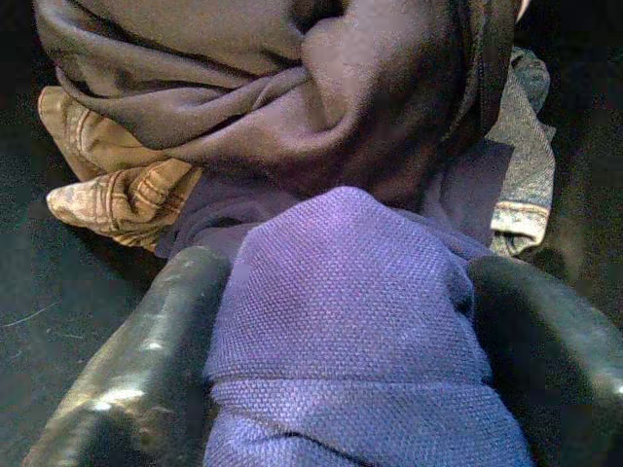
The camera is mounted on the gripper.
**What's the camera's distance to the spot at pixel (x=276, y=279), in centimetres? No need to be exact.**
About 7 cm

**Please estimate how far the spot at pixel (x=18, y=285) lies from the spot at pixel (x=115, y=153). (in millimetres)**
About 78 mm

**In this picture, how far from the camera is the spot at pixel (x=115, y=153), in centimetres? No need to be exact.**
About 21 cm

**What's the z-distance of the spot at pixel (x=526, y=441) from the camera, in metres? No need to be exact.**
About 0.07 m

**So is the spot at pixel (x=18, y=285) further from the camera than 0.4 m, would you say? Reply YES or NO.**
NO

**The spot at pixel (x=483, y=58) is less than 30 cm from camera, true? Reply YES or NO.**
YES

